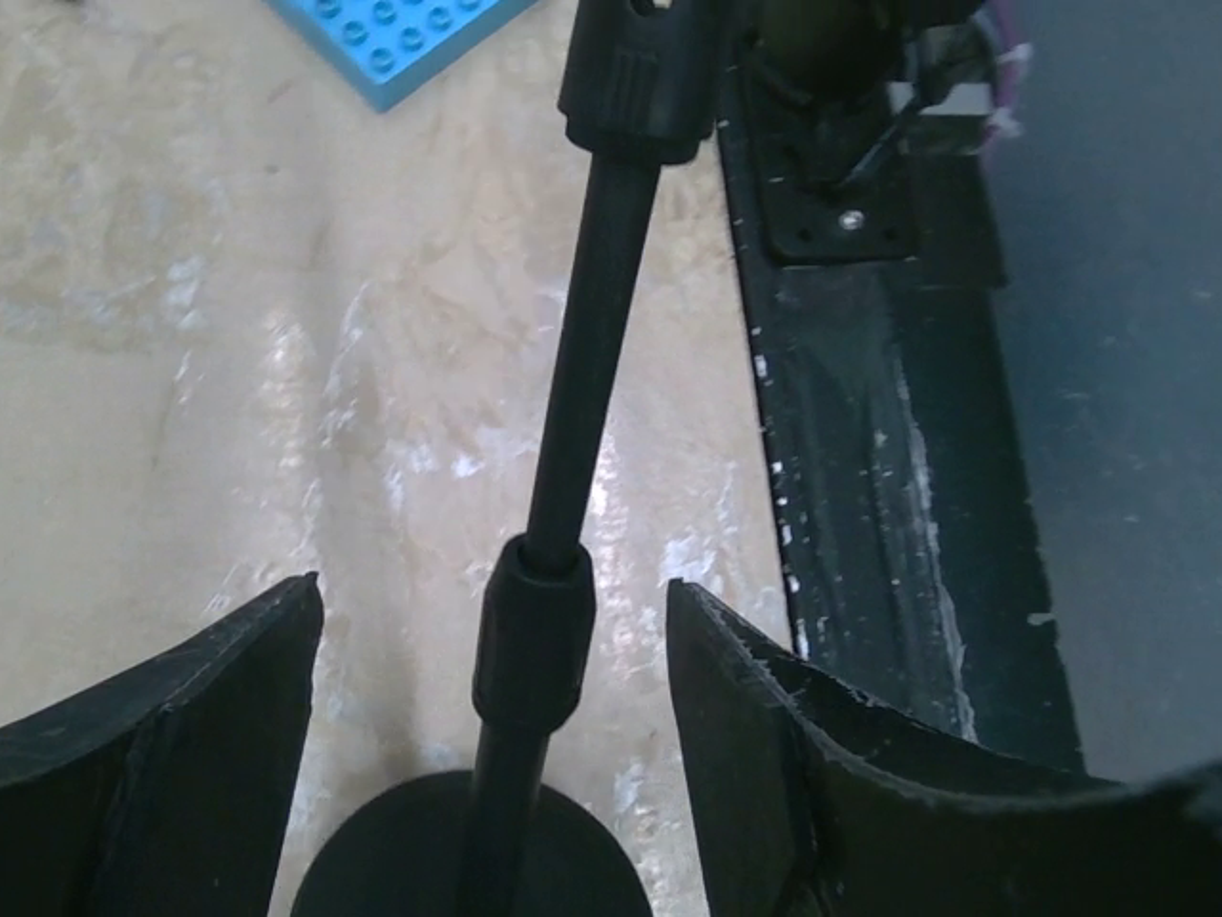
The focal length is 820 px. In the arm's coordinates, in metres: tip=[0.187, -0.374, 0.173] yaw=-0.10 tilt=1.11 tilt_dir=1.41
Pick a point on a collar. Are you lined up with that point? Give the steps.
Collar: at (535, 640)
Where the gripper would land if lowered straight down: (483, 609)
Offset right in the picture: about 0.011 m
Offset up in the picture: about -0.006 m
Picture right, in the arm's axes = (cos(yaw), sin(yaw)) = (cos(-0.10), sin(-0.10)) = (0.995, -0.100)
Picture up, in the arm's axes = (-sin(yaw), cos(yaw)) = (0.100, 0.995)
Move = offset right * picture right + offset up * picture up = 0.011 * (0.995, -0.100) + (-0.006) * (0.100, 0.995) = (0.010, -0.007) m
Target = tip + move = (0.187, -0.374) + (0.010, -0.007) = (0.197, -0.381) m
Length of the move = sqrt(0.010^2 + (-0.007)^2) = 0.012 m
Lined up (within 0.02 m)? 0.012 < 0.02, so yes
